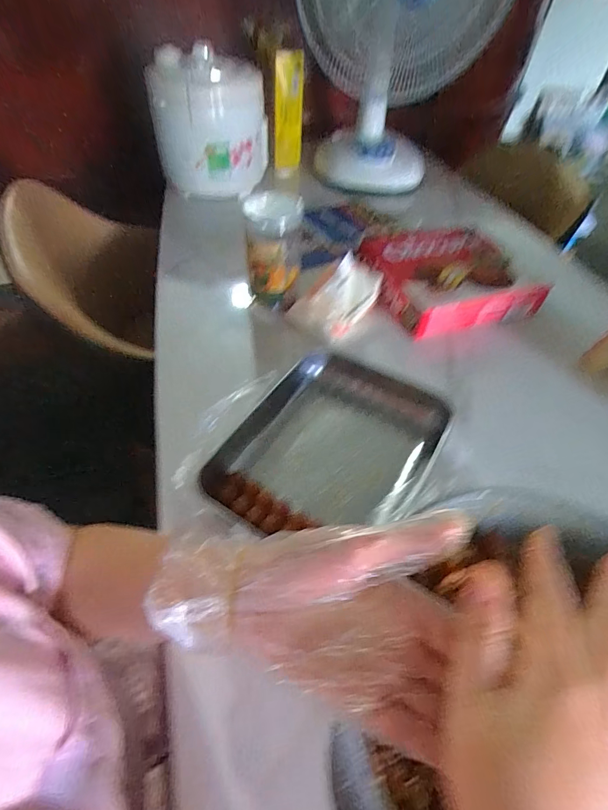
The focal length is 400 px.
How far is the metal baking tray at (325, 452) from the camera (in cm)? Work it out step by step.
Endpoints: (395, 376), (258, 531)
Real size ≈ 23.7 cm
Size in the image = √((395 − 258)² + (531 − 376)²) = 207 px
Depth = focal length × real size ÷ size in the image = 400 × 23.7 ÷ 207 = 45.8 cm
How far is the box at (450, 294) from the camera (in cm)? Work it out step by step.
Endpoints: (388, 313), (549, 284)
Real size ≈ 28.1 cm
Size in the image = √((549 − 388)² + (313 − 284)²) = 164 px
Depth = focal length × real size ÷ size in the image = 400 × 28.1 ÷ 164 = 68.5 cm
